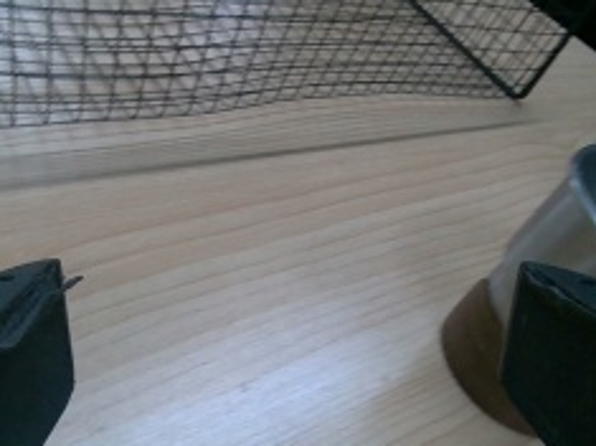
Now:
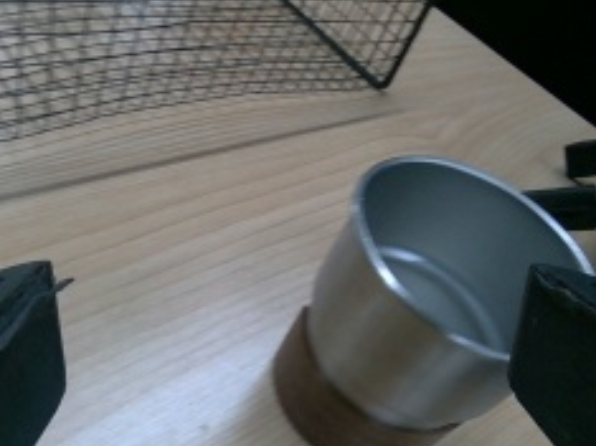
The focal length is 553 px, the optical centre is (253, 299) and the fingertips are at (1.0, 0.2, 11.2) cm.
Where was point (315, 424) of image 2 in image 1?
[486, 388]
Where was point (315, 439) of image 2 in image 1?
[484, 403]
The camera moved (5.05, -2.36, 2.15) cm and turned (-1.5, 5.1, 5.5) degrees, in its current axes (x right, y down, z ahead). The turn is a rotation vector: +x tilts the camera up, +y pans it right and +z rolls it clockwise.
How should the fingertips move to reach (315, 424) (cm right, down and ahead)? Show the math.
Match in image 1: (486, 388)
Lens distortion: small
With the camera's turn undone = (486, 388) rotated by (1.5, -5.1, -5.5) degrees = (436, 351)
Disparity in x = 436 - 315 = 121 px
Pixels from centre = 436 - 253 = 183 px
Depth = (focal length · move right - pixels from centre · move ahead) / disparity = (553 · 5.05 - 183 · 2.15) / 121 = (2792.65 - 393.45) / 121 = 2399.2 / 121 = 19.8 cm
Right of the camera = (x - centre x) · depth / focal length = (315 - 253) · 19.8 / 553 = 2.2 cm
Down from the camera = (y - centre y) · depth / focal length = (424 - 299) · 19.8 / 553 = 4.5 cm
Offset = (right, down, depth) - fingertips = (2.2, 4.5, 19.8) - (1.0, 0.2, 11.2) = (1.2, 4.3, 8.6) cm
Would the fingertips close on that exact spot? no
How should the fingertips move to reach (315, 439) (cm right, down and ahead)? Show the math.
Match in image 1: (484, 403)
Lens distortion: small
With the camera's turn undone = (484, 403) rotated by (1.5, -5.1, -5.5) degrees = (435, 366)
Disparity in x = 435 - 315 = 120 px
Pixels from centre = 435 - 253 = 182 px
Depth = (focal length · move right - pixels from centre · move ahead) / disparity = (553 · 5.05 - 182 · 2.15) / 120 = (2792.65 - 391.3) / 120 = 2401.35 / 120 = 20.0 cm
Right of the camera = (x - centre x) · depth / focal length = (315 - 253) · 20.0 / 553 = 2.2 cm
Down from the camera = (y - centre y) · depth / focal length = (439 - 299) · 20.0 / 553 = 5.1 cm
Offset = (right, down, depth) - fingertips = (2.2, 5.1, 20.0) - (1.0, 0.2, 11.2) = (1.2, 4.9, 8.8) cm
Would the fingertips close on that exact spot? no
